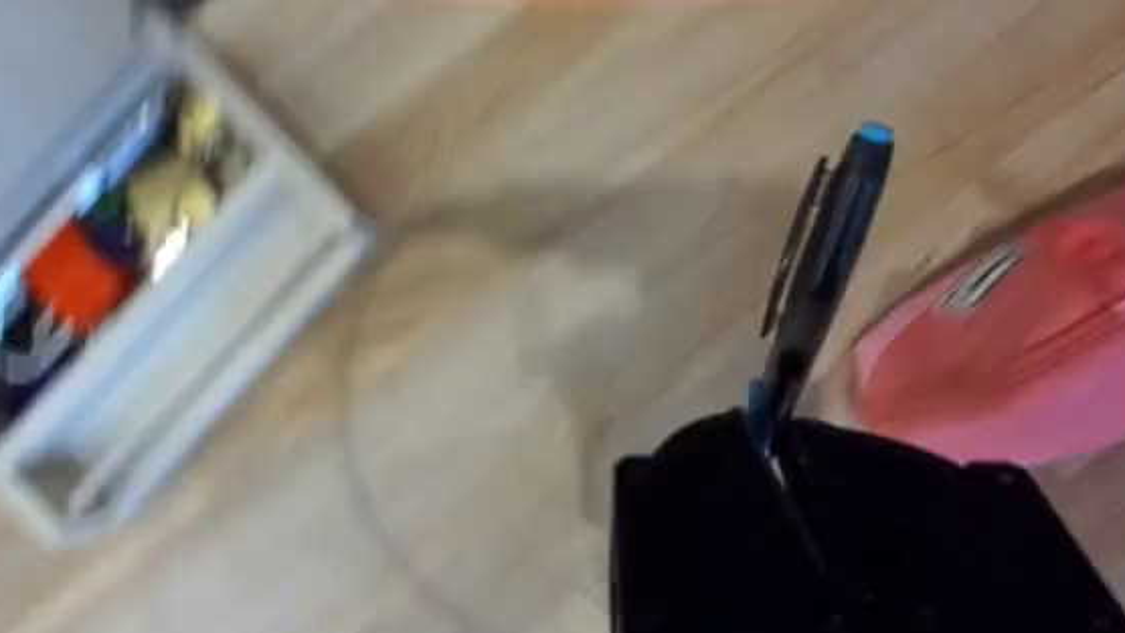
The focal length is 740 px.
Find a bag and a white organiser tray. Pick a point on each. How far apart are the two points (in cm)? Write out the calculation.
Bag: at (1049, 344), depth ≈ 25.7 cm
White organiser tray: at (150, 304), depth ≈ 30.6 cm
Gap in the image plane ≈ 34.4 cm
Depth gap = 30.6 − 25.7 = 4.9 cm
Total distance = √(gap in the image plane² + depth gap²) = √(34.4² + 4.9²) = 34.7 cm
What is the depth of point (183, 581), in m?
0.352
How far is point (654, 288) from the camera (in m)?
0.341
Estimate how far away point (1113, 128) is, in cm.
33.2
